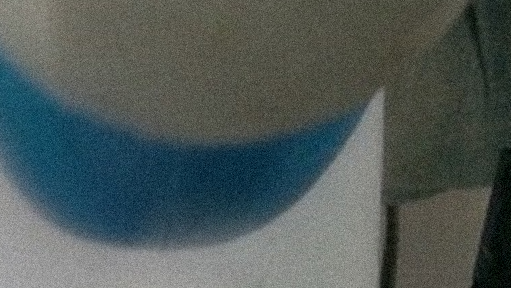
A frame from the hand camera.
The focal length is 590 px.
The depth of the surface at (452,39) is forty centimetres.
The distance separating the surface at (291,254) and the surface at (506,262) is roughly twenty-one centimetres.
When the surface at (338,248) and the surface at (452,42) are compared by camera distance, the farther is the surface at (452,42).
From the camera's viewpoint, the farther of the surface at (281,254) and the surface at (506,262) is the surface at (281,254).
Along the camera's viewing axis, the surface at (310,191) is twenty-nine centimetres out.
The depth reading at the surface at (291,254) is thirty centimetres.
